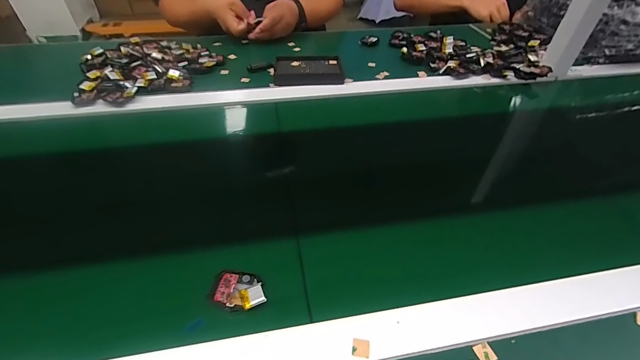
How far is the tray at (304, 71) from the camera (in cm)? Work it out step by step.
Endpoints: (273, 71), (342, 69)
Actual size ≈ 14.1 cm
Size in pixels = sqrt((342 - 273)^2 + (71 - 69)^2) = 69 px
Focal length ≈ 320 px
Distance = focal length * actual size / size in pixels = 320 * 14.1 / 69 = 65.4 cm
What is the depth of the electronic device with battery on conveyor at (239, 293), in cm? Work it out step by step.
Endpoints: (212, 298), (266, 298)
Actual size ≈ 5.2 cm
Size in pixels = 266 - 212 = 54 px
Distance = focal length * actual size / size in pixels = 320 * 5.2 / 54 = 30.8 cm
